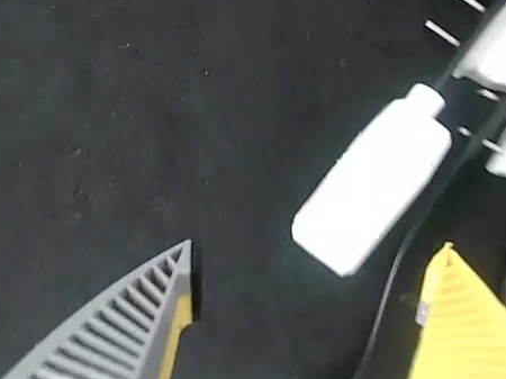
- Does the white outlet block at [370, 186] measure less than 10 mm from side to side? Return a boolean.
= false
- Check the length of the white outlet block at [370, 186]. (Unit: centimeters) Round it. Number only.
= 5
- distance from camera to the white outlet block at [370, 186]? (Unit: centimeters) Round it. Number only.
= 13
